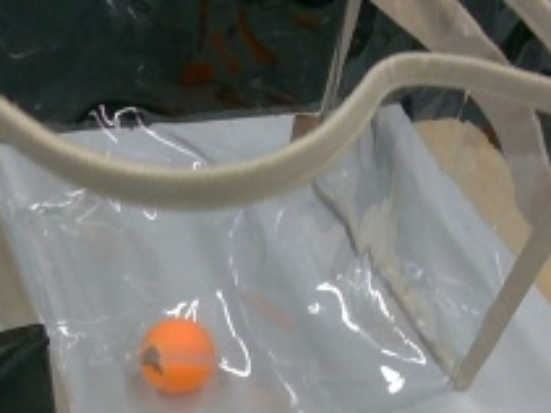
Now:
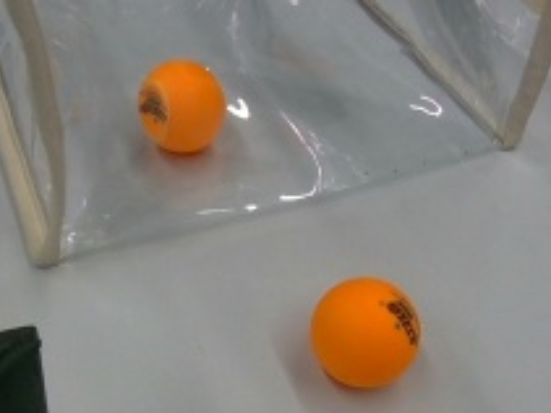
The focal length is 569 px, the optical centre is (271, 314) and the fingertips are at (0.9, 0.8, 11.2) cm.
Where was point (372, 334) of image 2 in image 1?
out of view
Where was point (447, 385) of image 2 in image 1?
out of view
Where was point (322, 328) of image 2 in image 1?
out of view
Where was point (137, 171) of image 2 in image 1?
out of view
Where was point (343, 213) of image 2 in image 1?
out of view
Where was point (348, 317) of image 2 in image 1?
out of view
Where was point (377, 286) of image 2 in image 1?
out of view
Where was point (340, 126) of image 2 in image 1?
[316, 369]
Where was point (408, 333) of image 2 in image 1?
out of view
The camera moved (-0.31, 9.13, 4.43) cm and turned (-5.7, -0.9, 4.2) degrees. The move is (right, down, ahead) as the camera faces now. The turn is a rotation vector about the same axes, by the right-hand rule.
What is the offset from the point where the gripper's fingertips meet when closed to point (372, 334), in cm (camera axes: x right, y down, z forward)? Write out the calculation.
Match in image 1: out of view, so can't triangulate
Depth ≈ 18.9 cm
Right of the camera = (x - centre x) × depth / focal length = (372 - 271) × 18.9 / 569 = 3.4 cm
Down from the camera = (y - centre y) × depth / focal length = (334 - 314) × 18.9 / 569 = 0.7 cm
From the fingertips = (right, down, depth) - fingertips = (3.4, 0.7, 18.9) - (0.9, 0.8, 11.2) = (2.5, -0.1, 7.7) cm
Would the fingertips close on that exact spot? no
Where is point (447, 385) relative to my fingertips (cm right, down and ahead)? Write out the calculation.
Match in image 1: out of view, so can't triangulate
Depth ≈ 22.0 cm
Right of the camera = (x - centre x) × depth / focal length = (447 - 271) × 22.0 / 569 = 6.8 cm
Down from the camera = (y - centre y) × depth / focal length = (385 - 314) × 22.0 / 569 = 2.7 cm
From the fingertips = (right, down, depth) - fingertips = (6.8, 2.7, 22.0) - (0.9, 0.8, 11.2) = (5.9, 1.9, 10.8) cm
Would the fingertips close on that exact spot? no
